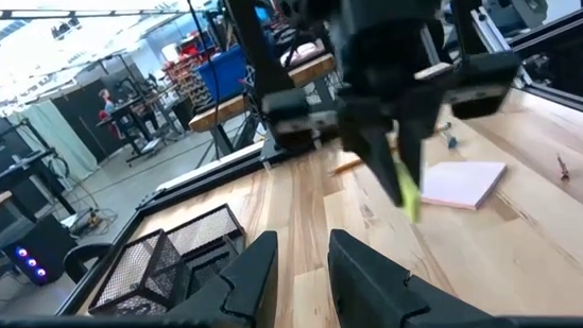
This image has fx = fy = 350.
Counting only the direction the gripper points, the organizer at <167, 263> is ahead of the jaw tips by 22 centimetres.
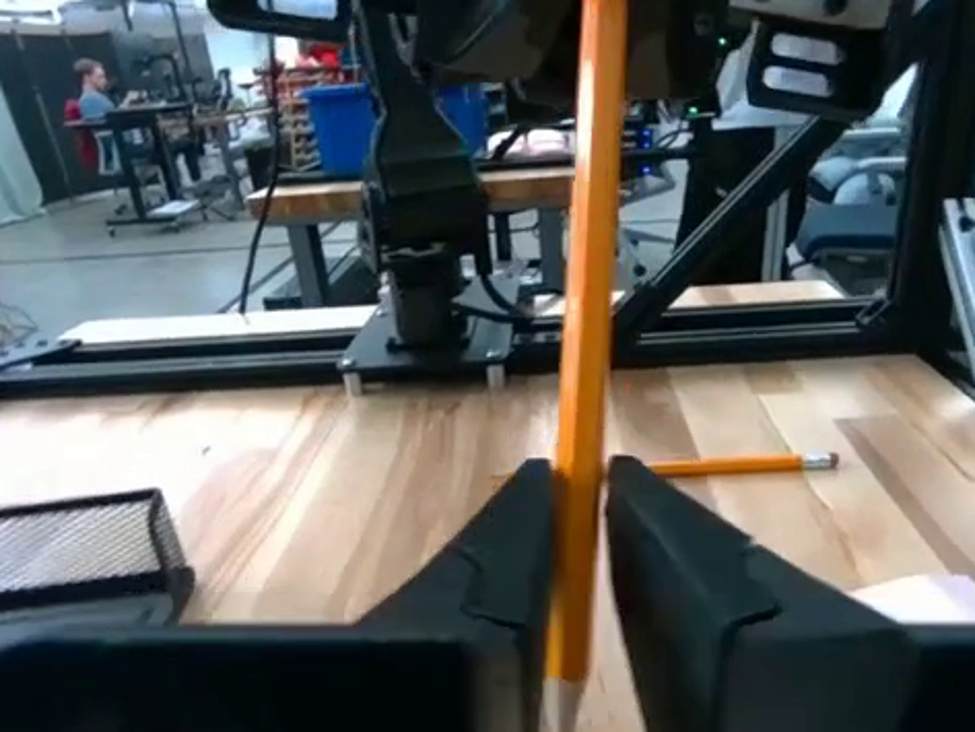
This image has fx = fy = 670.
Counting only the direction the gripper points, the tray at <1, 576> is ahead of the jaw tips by 15 centimetres.
